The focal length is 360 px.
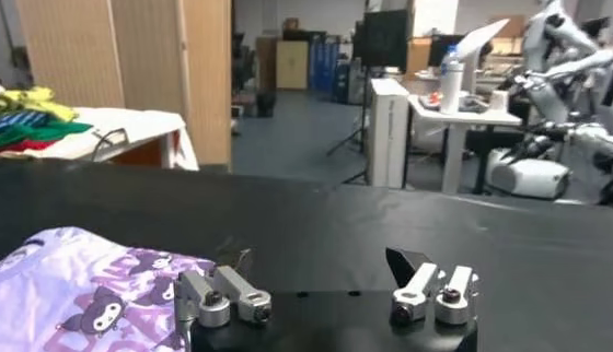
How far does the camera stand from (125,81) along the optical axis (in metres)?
2.427

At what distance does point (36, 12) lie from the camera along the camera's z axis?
2135mm

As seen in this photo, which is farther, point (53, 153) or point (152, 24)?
point (152, 24)

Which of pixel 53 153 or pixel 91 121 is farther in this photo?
pixel 91 121

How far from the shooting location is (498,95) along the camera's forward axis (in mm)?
1358

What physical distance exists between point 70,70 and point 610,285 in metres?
2.781

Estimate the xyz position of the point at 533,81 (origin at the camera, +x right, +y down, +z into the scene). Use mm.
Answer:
(1534, -639, 2420)

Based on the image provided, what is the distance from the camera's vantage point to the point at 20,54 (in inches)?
150.39

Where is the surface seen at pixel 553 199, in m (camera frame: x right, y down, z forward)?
(1.819, 0.173, 2.649)

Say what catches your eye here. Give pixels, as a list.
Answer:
- shirt [71,298]

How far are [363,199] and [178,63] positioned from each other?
6.578ft

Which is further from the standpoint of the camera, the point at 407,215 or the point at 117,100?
the point at 117,100

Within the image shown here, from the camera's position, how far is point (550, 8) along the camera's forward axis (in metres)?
2.436

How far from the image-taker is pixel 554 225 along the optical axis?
1.854ft

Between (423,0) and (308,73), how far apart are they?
88.68 inches

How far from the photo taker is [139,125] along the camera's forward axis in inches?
46.58

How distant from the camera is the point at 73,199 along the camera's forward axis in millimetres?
628

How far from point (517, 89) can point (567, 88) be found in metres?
0.383
